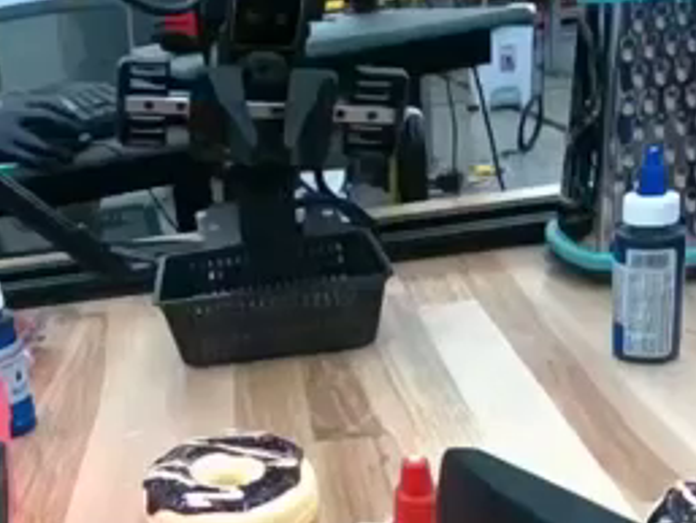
Input: Distance, the spot at pixel (510, 378) to the spot at pixel (662, 299)? [cm]
Output: 9.2 cm
Input: Need depth of the spot at pixel (477, 326) from the camera. [cm]
Output: 62.4 cm
Input: If you measured from the camera, would the spot at pixel (88, 342) or the spot at pixel (518, 402) be closer?
Output: the spot at pixel (518, 402)
